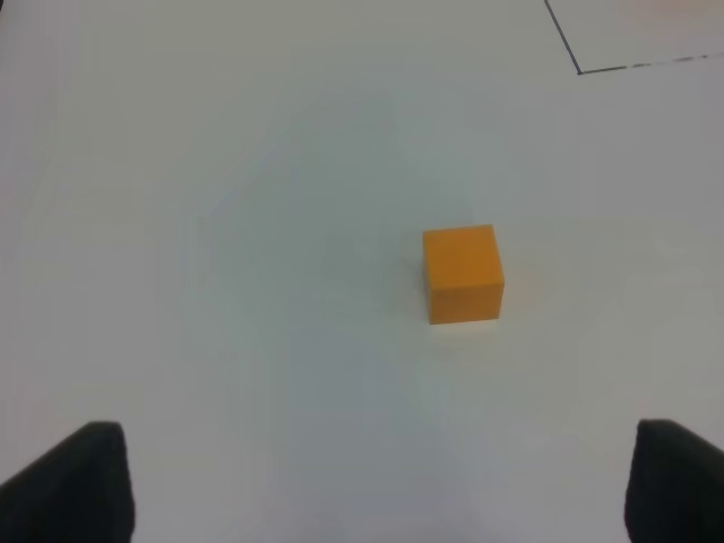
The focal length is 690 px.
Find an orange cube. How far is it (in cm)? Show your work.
Pixel: (463, 273)
Endpoints: (460, 228), (468, 321)
Span in the image = sqrt((468 - 460)^2 + (321 - 228)^2) = 93 px
Actual span ≈ 5.2 cm
Distance from the camera = focal length * actual span / span in the image = 690 * 5.2 / 93 = 38.6 cm
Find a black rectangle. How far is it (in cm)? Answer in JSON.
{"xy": [588, 68], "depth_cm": 49.9}
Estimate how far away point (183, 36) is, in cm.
55.6
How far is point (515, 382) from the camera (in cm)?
36.3
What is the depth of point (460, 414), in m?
0.35
